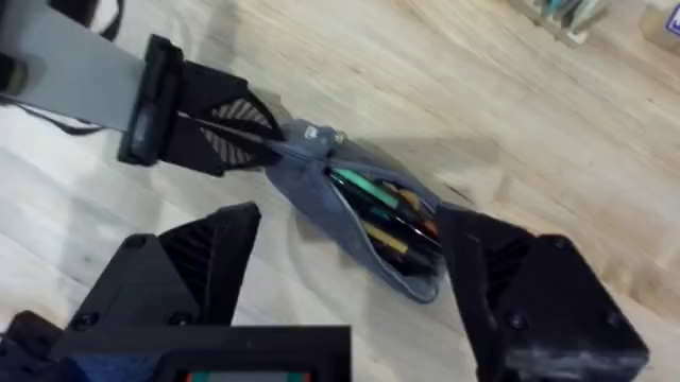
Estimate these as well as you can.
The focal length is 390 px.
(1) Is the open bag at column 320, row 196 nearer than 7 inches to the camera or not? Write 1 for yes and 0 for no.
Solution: 0
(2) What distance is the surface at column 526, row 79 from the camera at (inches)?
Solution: 16.6 inches
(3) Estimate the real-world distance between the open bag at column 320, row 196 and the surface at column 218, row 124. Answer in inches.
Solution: 4.3 inches
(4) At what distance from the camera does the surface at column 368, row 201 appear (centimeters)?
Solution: 39.3 centimeters
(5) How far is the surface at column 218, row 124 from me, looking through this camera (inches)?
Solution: 13.1 inches
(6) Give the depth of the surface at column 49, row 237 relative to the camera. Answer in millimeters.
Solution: 454 millimeters
